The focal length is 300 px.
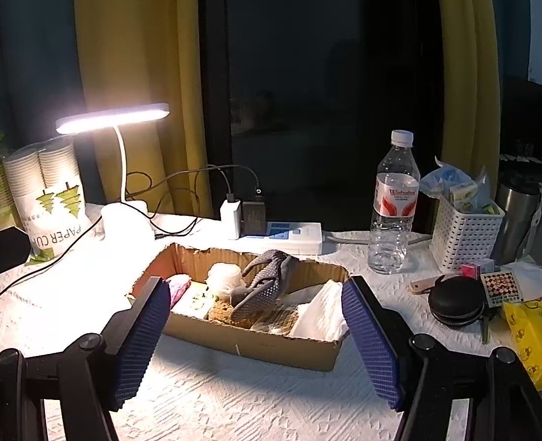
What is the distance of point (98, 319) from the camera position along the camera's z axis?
0.375 meters

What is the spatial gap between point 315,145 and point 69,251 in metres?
0.743

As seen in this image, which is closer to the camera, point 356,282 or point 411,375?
point 411,375

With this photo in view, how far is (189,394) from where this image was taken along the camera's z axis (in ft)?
0.955

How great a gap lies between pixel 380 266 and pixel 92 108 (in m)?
0.681

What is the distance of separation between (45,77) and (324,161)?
2.752 ft

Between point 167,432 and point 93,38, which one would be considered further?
point 93,38

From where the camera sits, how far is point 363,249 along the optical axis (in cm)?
54.3

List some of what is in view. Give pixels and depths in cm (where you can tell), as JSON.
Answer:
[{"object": "white basket", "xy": [464, 234], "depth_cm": 41.6}, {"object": "desk lamp", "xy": [111, 120], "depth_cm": 34.3}, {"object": "water bottle", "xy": [393, 201]}, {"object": "cardboard box", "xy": [285, 345], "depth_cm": 29.7}, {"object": "white yarn ball", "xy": [222, 274], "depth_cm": 38.5}, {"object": "power strip", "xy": [289, 236], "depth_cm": 54.1}]

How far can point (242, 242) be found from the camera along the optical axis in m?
0.532

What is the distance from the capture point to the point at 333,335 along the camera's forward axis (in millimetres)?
306

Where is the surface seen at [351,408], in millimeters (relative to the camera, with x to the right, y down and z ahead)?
(88, 202, 273)

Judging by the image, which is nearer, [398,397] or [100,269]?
[398,397]

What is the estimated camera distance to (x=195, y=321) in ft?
1.023

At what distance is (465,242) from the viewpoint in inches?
16.61

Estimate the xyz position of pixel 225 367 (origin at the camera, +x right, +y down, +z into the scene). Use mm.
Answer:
(-52, 175, 328)

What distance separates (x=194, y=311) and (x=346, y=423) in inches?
9.06

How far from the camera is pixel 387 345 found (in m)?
0.083
